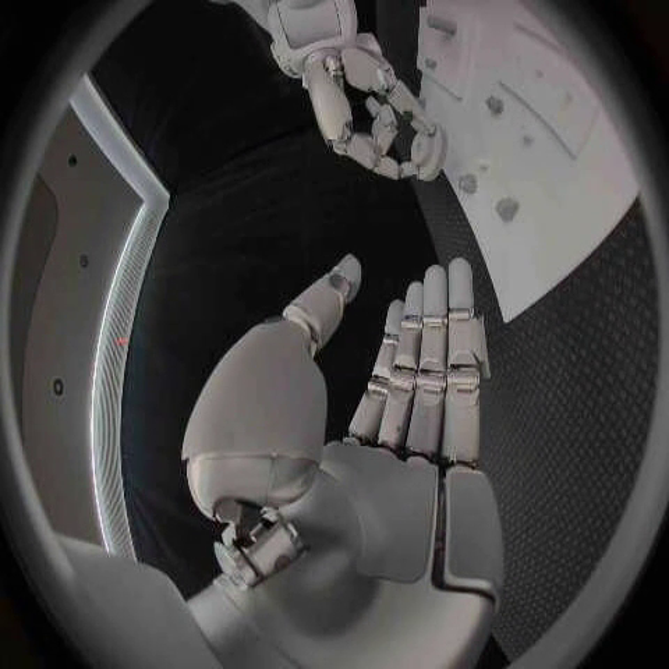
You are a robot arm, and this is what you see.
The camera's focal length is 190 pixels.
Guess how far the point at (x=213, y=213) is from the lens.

Around 112.9 centimeters

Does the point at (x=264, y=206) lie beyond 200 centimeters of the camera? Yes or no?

No

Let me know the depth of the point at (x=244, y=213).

Around 104.0 centimeters

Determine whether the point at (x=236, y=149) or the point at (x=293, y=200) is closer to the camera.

The point at (x=293, y=200)

